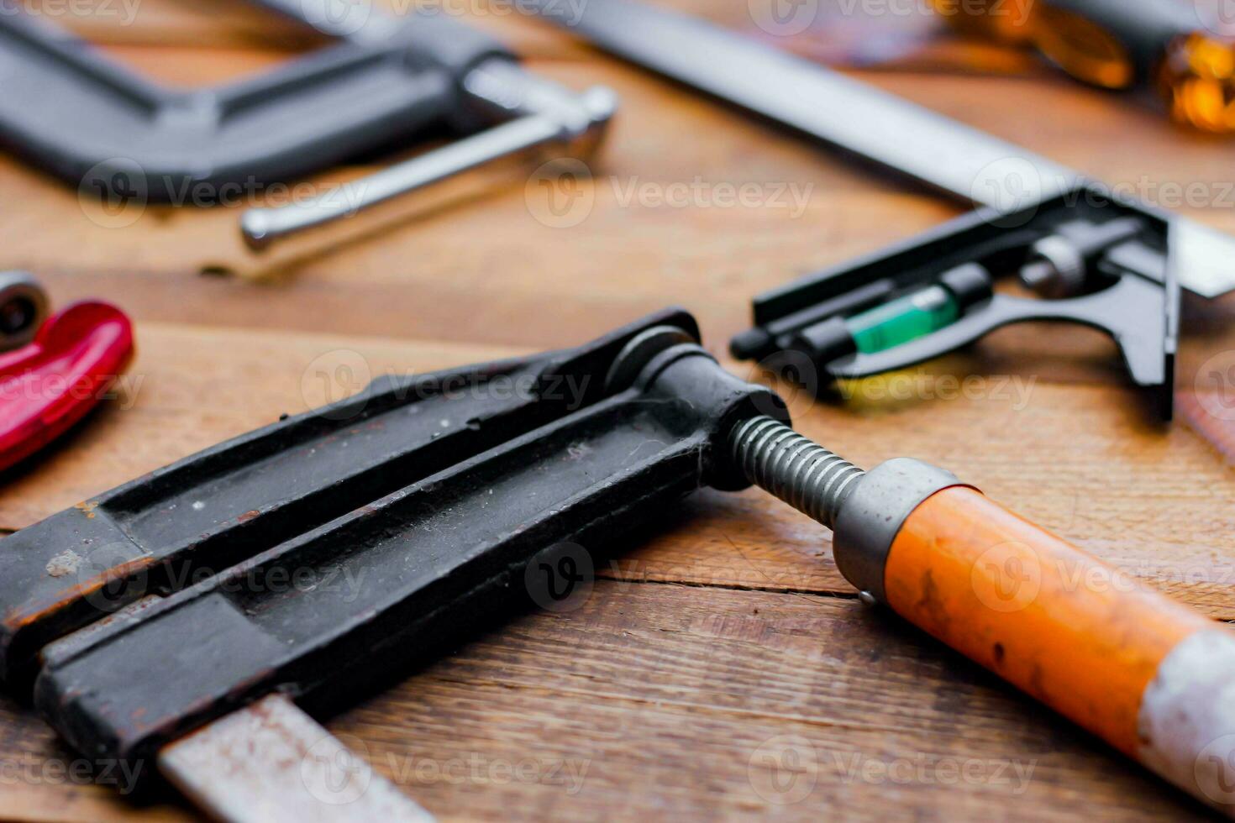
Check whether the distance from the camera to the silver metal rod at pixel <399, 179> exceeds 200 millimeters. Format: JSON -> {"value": true}
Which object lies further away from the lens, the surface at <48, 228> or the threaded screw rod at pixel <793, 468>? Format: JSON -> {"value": "surface at <48, 228>"}
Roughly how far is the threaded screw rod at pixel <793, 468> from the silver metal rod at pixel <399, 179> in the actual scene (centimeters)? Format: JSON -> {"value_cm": 18.7}
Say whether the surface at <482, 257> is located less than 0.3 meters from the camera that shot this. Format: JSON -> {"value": false}
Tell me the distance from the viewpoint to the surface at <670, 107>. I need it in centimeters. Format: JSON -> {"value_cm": 56.8}
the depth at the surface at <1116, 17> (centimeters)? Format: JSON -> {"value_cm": 52.9}
